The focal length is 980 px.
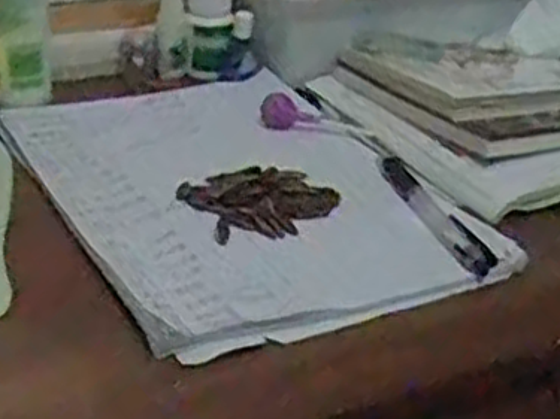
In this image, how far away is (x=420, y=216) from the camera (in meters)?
0.556

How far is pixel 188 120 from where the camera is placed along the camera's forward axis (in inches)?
25.81

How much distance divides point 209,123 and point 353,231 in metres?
0.151

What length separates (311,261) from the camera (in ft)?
1.672

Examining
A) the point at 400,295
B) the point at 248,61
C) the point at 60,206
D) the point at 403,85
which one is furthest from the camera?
the point at 248,61

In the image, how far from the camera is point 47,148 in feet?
1.971

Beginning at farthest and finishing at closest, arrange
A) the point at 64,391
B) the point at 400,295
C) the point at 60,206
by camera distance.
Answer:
the point at 60,206, the point at 400,295, the point at 64,391

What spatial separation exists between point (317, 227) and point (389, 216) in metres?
0.046

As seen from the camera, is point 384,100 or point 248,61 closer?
point 384,100

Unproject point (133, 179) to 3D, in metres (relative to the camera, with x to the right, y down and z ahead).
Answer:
(-0.086, -0.018, 0.573)

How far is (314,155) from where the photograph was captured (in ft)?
2.003

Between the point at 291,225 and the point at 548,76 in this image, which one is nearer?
the point at 291,225

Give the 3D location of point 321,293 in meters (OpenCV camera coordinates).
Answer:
(0.021, 0.041, 0.483)

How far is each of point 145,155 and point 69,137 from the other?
55 mm

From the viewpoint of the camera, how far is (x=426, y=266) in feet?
1.675

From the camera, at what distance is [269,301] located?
47.2 centimetres

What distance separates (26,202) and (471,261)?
245mm

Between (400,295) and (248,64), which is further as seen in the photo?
(248,64)

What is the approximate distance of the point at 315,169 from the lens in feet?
1.966

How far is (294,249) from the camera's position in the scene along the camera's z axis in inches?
20.36

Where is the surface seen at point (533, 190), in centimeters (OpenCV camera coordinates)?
(15.3, -1.2, 59.6)

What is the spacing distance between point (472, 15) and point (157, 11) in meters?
0.234

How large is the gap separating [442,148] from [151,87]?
0.243 metres
